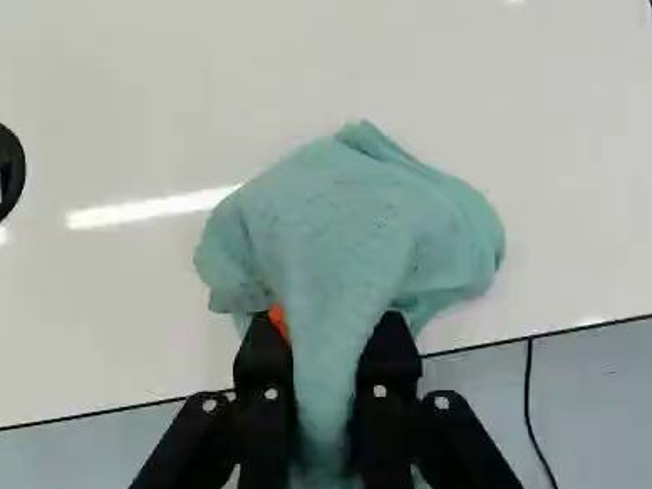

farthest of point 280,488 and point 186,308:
Point 186,308.
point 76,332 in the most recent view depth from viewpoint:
0.28 m.
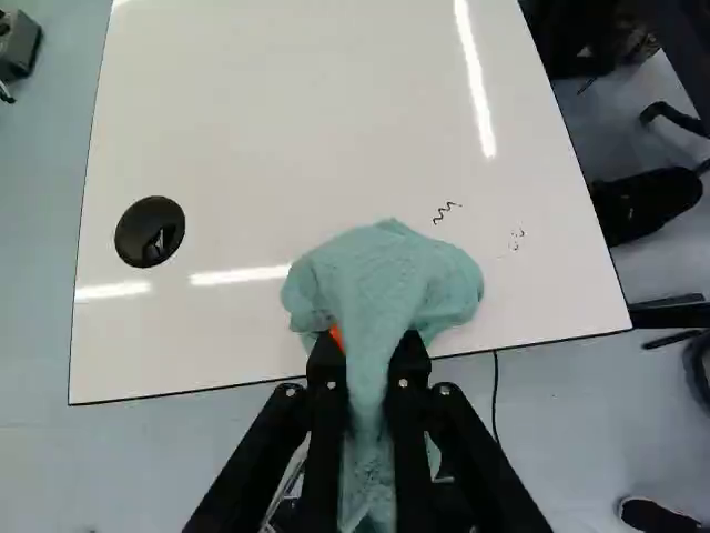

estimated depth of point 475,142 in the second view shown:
0.31 m.
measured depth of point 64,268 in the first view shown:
0.28 m.
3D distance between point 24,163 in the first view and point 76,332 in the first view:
0.13 m.
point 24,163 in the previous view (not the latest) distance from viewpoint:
0.29 m.
